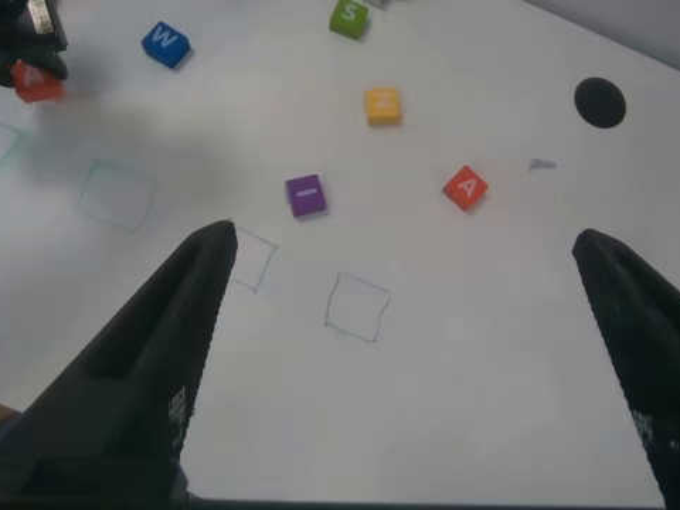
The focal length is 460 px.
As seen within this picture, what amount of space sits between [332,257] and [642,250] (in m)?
0.31

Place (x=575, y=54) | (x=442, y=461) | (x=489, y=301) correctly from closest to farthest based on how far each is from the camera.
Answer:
1. (x=442, y=461)
2. (x=489, y=301)
3. (x=575, y=54)

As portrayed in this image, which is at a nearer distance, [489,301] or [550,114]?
[489,301]

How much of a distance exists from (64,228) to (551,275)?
1.429ft

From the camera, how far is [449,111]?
1.487 feet

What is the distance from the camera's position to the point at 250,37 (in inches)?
17.76

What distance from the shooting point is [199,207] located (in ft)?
1.35

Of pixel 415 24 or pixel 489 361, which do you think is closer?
pixel 489 361

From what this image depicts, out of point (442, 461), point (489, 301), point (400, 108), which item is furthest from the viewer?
point (400, 108)

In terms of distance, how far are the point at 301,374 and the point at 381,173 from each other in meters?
0.20

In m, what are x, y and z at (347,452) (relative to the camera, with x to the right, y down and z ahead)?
(0.007, 0.163, 0.378)

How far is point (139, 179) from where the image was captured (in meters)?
0.41

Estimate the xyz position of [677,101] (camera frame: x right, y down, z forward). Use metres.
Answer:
(0.372, -0.169, 0.480)

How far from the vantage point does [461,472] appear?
15.01 inches

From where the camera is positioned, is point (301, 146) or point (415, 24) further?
point (415, 24)

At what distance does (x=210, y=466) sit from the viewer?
368mm

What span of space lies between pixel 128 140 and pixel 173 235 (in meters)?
0.10

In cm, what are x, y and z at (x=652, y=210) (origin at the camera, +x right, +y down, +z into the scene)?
(32.1, -4.6, 45.0)

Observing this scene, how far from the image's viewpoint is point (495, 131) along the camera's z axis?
1.486 feet

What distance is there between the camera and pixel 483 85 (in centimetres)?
46.3

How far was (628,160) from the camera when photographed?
1.507 ft

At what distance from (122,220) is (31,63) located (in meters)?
0.13

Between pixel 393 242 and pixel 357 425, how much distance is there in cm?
16.2
